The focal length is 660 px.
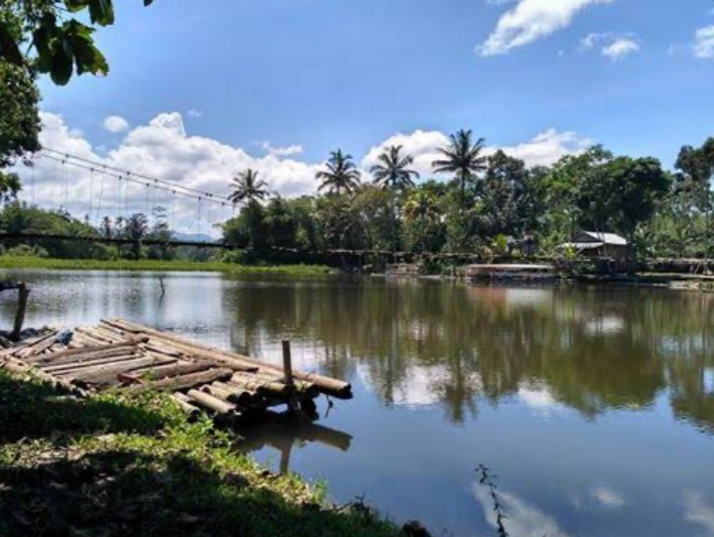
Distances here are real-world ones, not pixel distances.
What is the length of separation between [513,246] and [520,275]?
36.3 feet

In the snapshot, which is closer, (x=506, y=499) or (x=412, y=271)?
(x=506, y=499)

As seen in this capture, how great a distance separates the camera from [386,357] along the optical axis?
1872cm

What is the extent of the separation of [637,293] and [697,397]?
115ft

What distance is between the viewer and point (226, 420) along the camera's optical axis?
9953 millimetres

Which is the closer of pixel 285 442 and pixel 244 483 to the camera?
pixel 244 483

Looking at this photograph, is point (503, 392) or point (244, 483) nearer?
point (244, 483)

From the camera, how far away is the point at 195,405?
34.0 feet

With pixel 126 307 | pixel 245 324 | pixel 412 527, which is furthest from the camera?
pixel 126 307

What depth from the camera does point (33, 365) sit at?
11812 mm

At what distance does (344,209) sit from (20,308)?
55.3m

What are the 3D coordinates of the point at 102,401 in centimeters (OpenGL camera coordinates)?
(-347, -182, -896)

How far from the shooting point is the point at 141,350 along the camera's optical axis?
563 inches

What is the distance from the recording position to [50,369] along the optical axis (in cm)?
1161

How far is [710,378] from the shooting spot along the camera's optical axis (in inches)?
656

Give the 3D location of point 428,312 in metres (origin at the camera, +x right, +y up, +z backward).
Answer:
(3.44, -2.13, -31.48)

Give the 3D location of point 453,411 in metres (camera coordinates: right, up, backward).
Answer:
(1.86, -2.77, -12.69)

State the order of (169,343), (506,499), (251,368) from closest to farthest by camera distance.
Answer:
(506,499)
(251,368)
(169,343)

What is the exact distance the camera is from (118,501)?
15.8 feet

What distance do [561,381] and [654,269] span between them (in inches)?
2127

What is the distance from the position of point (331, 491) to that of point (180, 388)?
12.3 ft

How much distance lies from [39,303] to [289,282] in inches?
998

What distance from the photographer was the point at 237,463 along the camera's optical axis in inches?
286
